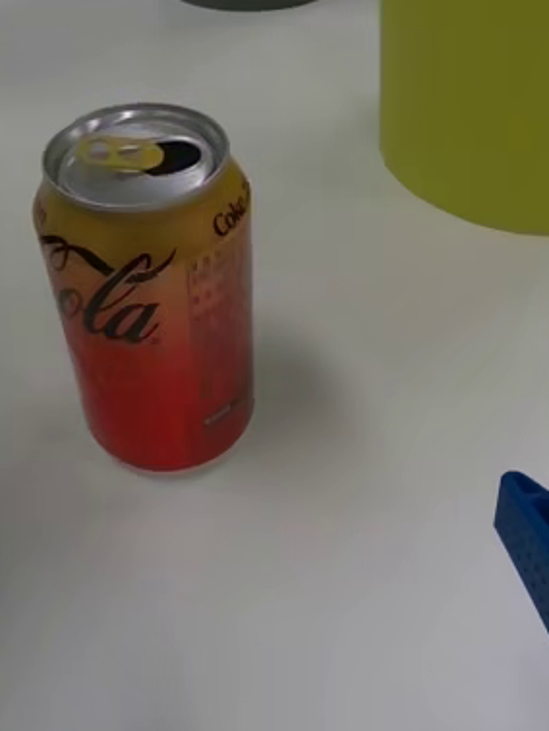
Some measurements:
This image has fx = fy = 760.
**Is a can visible? Answer yes or no.**
yes

**Estimate the distance between the camera and the surface at column 356, row 528. Report lengths in centimeters. Reply in plain English.**
I'd say 28.0 cm.

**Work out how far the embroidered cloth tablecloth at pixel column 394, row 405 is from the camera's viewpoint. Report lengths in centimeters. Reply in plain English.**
I can't tell, because I don't see any embroidered cloth tablecloth.

**Estimate the camera's range to the surface at column 317, row 142. Report lengths in centimeters. Reply in plain English.**
44.7 cm from the camera.

